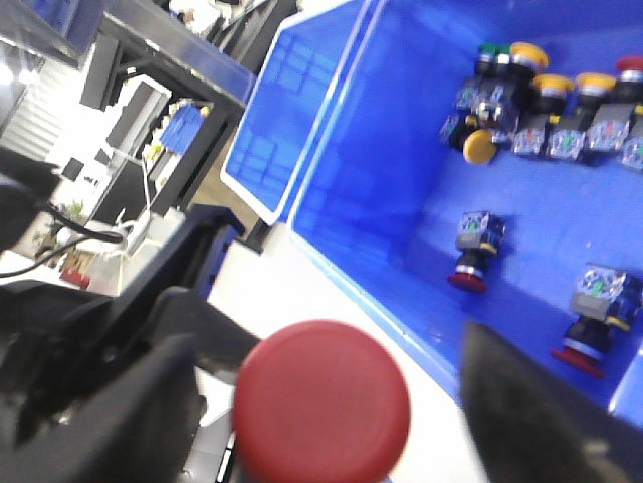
| viewer distance to the red mushroom button located at 322,401 | 3.9 in |
| the spot at 289,362 or the deep blue crate located at 342,151 in front | The spot at 289,362 |
| the spot at 507,391 camera depth | 3.7 in |
| proximity winner the spot at 533,32 vs the spot at 78,414 | The spot at 78,414 |
| the spot at 517,153 camera range | 19.2 in |
| the spot at 495,179 distance to camera | 20.8 in |
| the spot at 340,162 observed depth | 22.3 in |
